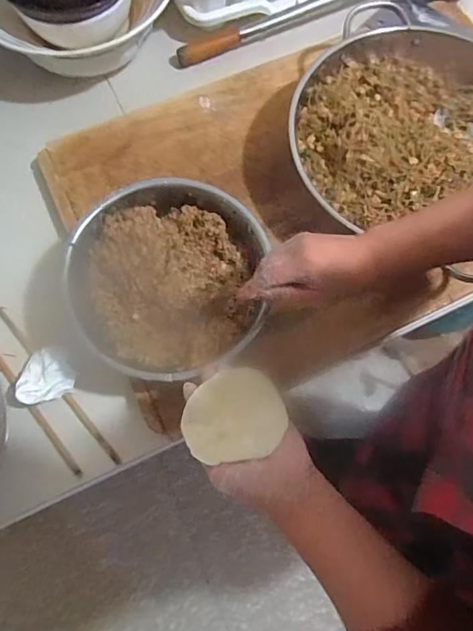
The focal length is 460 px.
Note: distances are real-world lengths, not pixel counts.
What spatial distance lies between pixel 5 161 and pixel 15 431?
0.43 meters

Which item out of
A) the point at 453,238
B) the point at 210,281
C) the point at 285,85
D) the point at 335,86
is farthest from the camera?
the point at 285,85

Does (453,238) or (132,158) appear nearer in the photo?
(453,238)

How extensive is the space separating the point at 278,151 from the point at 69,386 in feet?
1.41

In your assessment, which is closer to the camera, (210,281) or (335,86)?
(210,281)

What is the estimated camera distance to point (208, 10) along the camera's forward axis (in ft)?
2.37

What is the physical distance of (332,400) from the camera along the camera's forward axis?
139.5 cm

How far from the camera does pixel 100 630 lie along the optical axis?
4.048ft

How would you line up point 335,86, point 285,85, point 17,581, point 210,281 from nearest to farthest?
1. point 210,281
2. point 335,86
3. point 285,85
4. point 17,581

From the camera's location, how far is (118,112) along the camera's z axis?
0.73 metres

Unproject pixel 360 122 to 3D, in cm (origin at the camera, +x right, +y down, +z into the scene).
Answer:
(15.2, -23.6, 56.5)

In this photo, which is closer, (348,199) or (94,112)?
(348,199)

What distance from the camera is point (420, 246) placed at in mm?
410

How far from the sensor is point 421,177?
1.809 feet

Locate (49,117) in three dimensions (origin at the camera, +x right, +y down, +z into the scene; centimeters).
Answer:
(-29.4, -31.2, 72.6)

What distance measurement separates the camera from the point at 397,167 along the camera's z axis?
1.802ft

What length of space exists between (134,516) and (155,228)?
98.0 centimetres

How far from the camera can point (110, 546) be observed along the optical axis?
1.25 meters

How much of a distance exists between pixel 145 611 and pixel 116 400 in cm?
96.1

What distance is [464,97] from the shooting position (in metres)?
0.64

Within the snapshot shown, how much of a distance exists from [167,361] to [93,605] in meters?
1.05

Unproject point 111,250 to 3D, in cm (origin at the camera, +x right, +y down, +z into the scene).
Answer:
(-14.8, -7.8, 54.6)

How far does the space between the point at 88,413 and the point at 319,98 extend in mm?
505
